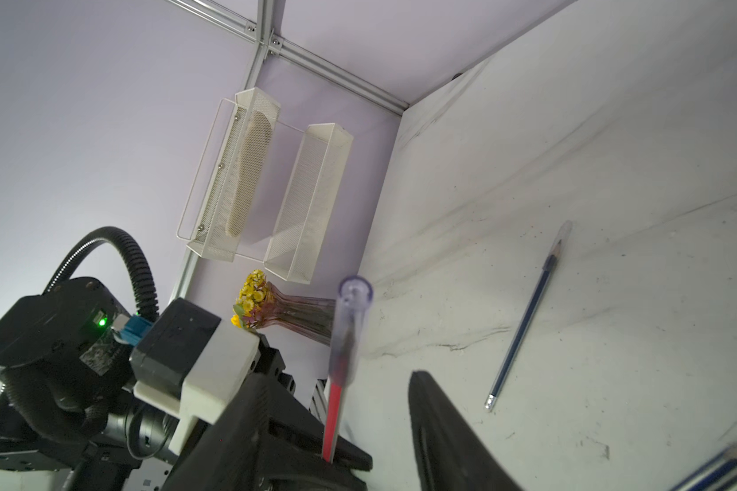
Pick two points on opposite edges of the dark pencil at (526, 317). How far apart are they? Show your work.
Real size ≈ 20.5 cm
Endpoints: (486, 409), (569, 221)
Size in the image = √((569 − 486)² + (409 − 221)²) = 206 px
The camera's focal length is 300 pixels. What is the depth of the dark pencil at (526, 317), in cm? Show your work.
Distance from the camera = focal length × real size ÷ size in the image = 300 × 20.5 ÷ 206 = 29.9 cm
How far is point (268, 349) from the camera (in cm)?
22.3
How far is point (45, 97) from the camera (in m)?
0.614
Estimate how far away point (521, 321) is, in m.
0.311
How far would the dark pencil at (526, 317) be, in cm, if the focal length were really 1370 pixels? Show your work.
Distance from the camera = focal length × real size ÷ size in the image = 1370 × 20.5 ÷ 206 = 136.3 cm
